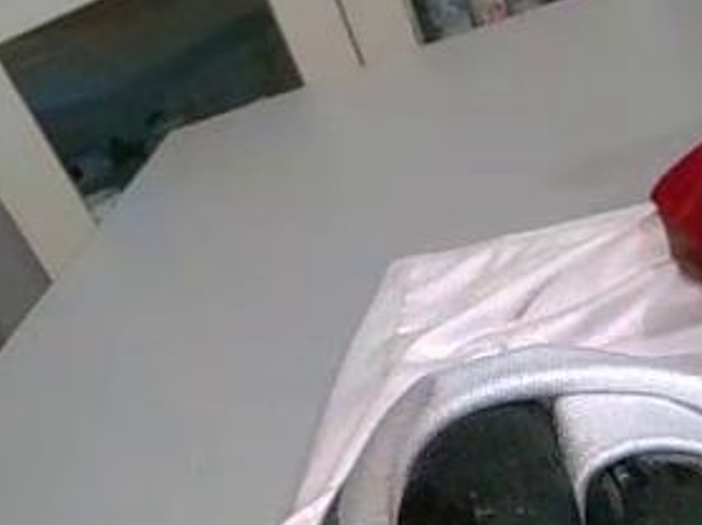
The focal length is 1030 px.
**Question:** Estimate the camera's range to pixel (612, 309). I need it in centimetres.
**Answer:** 34.3

**Question:** I need to know which of pixel (458, 513) and the white shirt at (420, 311) is farther from the camera.
**Answer:** white shirt at (420, 311)

**Question:** Can you tell if pixel (612, 289) is closer to the camera than pixel (417, 468)? Answer yes or no.
**Answer:** No

**Question:** Can you tell if pixel (688, 521) is closer to the camera than pixel (695, 397)? Answer yes or no.
**Answer:** Yes

**Question:** Distance from camera to pixel (607, 410): does it exceed 16 cm? Answer yes or no.
**Answer:** No

